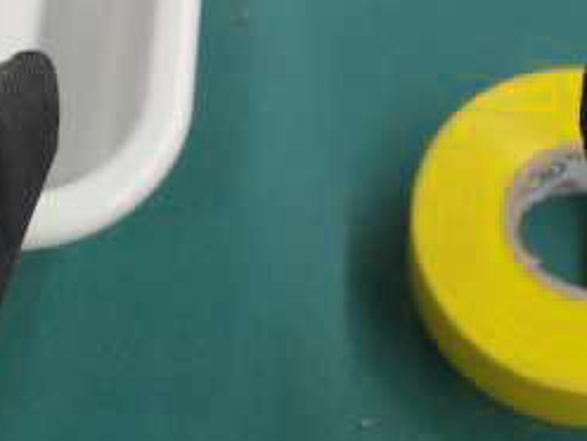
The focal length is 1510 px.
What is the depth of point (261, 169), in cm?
33.8
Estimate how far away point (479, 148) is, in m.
0.319
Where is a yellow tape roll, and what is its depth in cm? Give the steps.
Pixel: (557, 349)
Edge pixels: (476, 97), (559, 424)
Span in pixels = √((559 − 476)² + (424 − 97)²) = 337 px
Actual span ≈ 7.0 cm
Distance = focal length × actual span ÷ span in pixels = 1510 × 7.0 ÷ 337 = 31.4 cm
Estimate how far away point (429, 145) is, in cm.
34.1
